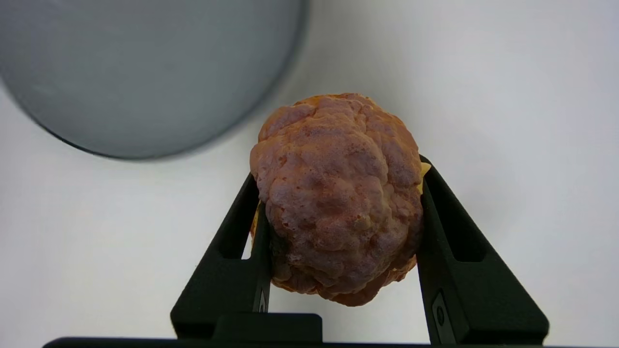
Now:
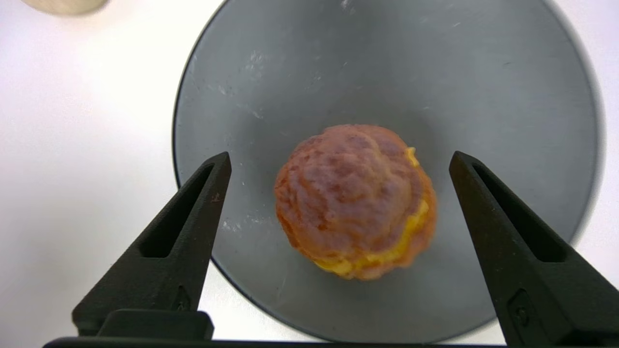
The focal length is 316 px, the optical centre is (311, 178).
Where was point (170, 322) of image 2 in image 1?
on the gripper
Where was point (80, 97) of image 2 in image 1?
out of view
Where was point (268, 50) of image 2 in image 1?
out of view
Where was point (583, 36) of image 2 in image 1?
out of view
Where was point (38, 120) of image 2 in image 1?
out of view
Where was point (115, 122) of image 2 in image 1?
out of view
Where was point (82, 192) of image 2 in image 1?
out of view
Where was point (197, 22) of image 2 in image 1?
out of view
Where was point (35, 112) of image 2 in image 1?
out of view
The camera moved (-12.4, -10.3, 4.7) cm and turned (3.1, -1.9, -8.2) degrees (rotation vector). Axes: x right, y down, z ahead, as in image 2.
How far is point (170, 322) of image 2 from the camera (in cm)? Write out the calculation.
In image 1: it moves with the camera, so can't triangulate
Depth: about 6.3 cm
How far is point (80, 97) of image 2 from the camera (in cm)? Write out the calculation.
In image 1: out of view, so can't triangulate
Depth: about 20.8 cm
